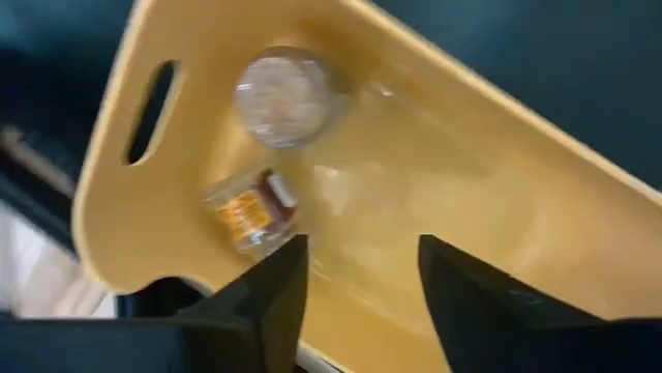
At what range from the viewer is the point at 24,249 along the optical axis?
24.7 centimetres

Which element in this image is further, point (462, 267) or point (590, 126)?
point (590, 126)

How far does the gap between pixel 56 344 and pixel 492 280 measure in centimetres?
7.4

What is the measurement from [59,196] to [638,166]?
1.083 feet

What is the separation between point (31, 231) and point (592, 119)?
361 millimetres

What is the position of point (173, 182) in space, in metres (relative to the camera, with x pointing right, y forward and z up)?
(-0.082, 0.170, 0.003)

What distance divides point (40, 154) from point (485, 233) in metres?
0.271

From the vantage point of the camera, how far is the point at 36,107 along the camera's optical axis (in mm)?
205

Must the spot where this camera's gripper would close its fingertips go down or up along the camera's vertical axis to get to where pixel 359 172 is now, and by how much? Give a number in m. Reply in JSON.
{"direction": "up", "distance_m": 0.029}

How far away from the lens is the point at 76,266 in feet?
0.810

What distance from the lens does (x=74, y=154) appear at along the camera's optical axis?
0.206 meters

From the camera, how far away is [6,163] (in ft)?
0.681

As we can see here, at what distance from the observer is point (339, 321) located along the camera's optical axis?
0.641 ft

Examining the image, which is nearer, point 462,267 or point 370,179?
point 462,267

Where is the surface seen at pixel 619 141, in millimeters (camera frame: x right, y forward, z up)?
(143, 166, 24)

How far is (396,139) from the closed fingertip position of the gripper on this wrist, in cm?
8.9

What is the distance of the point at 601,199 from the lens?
0.173m

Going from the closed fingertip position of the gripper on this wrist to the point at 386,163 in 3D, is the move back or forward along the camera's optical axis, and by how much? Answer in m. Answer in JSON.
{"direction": "forward", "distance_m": 0.077}

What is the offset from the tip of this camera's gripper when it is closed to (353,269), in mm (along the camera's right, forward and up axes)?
(2, 101, -31)

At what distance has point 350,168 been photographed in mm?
190

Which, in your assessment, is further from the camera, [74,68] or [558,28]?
[74,68]

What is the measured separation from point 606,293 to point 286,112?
20.6cm

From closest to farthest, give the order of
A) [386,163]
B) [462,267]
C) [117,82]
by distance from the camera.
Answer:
[462,267], [117,82], [386,163]

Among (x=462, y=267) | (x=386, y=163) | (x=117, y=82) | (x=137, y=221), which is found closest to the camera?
(x=462, y=267)

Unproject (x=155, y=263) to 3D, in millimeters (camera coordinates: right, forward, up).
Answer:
(-82, 153, -34)

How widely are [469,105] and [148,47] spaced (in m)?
0.137

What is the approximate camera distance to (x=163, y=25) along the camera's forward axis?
0.111m
